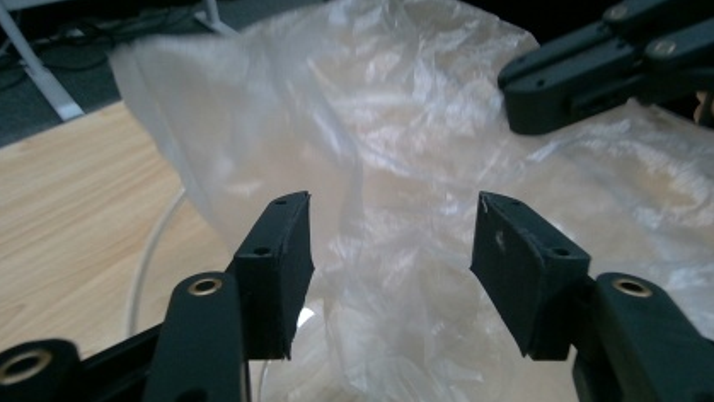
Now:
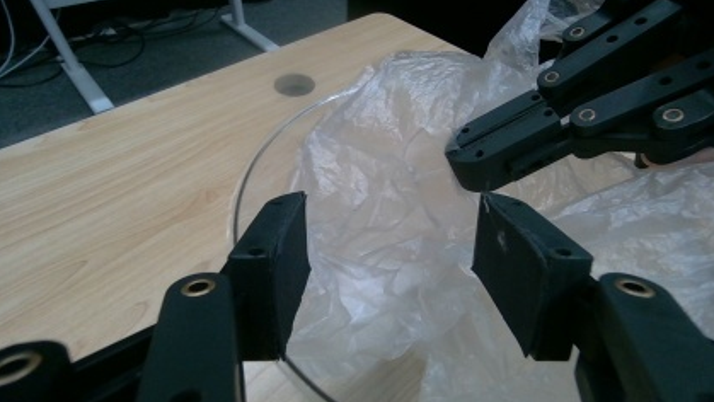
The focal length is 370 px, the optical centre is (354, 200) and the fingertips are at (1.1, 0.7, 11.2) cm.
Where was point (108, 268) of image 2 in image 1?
[50, 312]
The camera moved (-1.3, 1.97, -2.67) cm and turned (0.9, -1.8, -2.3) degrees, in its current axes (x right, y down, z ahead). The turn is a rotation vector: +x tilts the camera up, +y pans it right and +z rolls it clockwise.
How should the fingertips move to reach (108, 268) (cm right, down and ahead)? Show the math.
Match in image 1: (50, 312)
Lens distortion: small
Corrected for the turn = (50, 312) rotated by (-0.9, 1.8, 2.3) degrees = (63, 304)
Parallax in x = 63 - 108 = -45 px
Pixels from centre = 63 - 354 = -291 px
Depth = (focal length * move right - pixels from centre * move ahead) / parallax = (370 * (-1.3) - (-291) * (-2.67)) / (-45) = (-481 - 776.97) / (-45) = -1257.97 / (-45) = 28.0 cm
Right of the camera ~ -18.9 cm
Down from the camera ~ 5.2 cm
From the fingertips = (right, down, depth) - fingertips = (-18.9, 5.2, 28.0) - (1.1, 0.7, 11.2) = (-20.0, 4.5, 16.8) cm
Between the fingers? no
